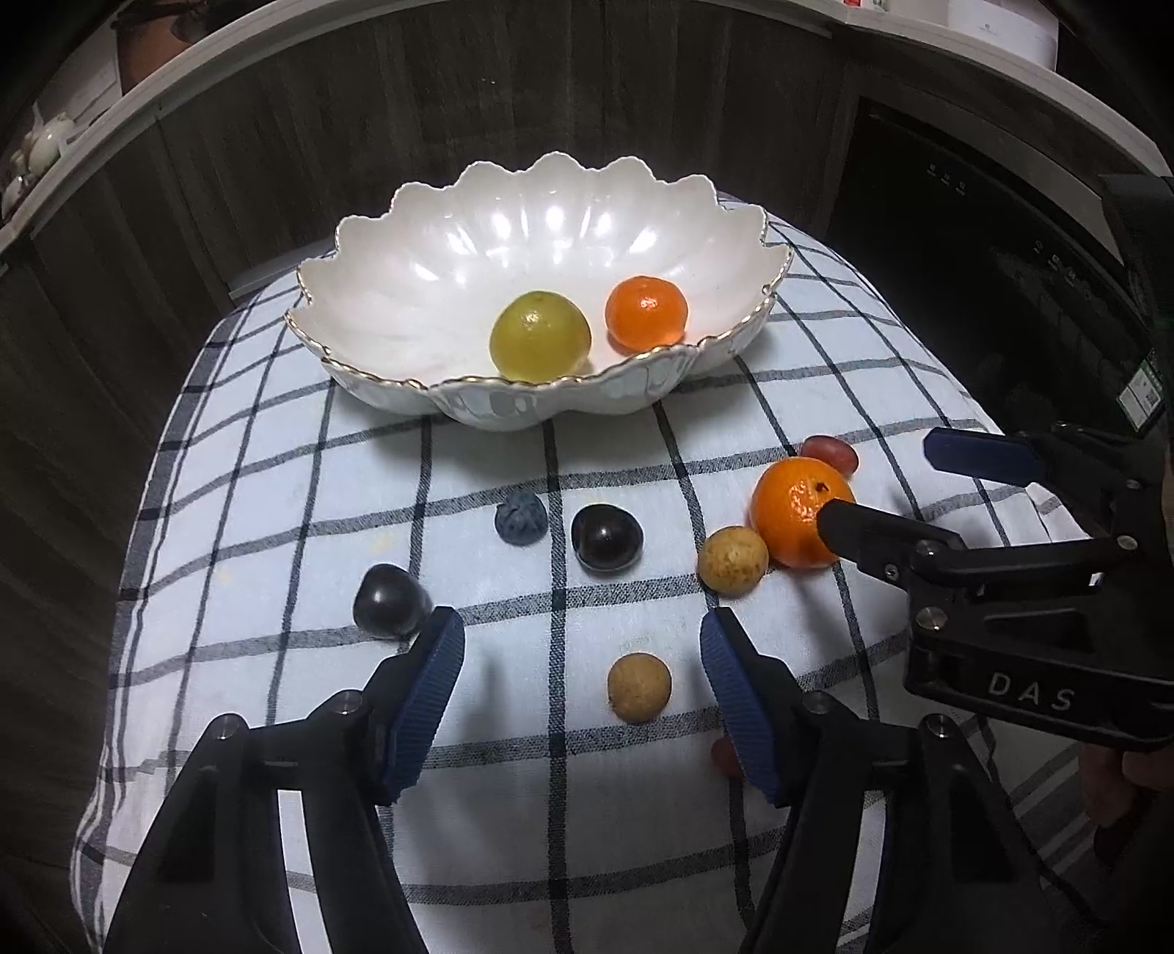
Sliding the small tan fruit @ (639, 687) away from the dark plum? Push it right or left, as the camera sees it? Right
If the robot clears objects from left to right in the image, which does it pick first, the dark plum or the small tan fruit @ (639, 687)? The dark plum
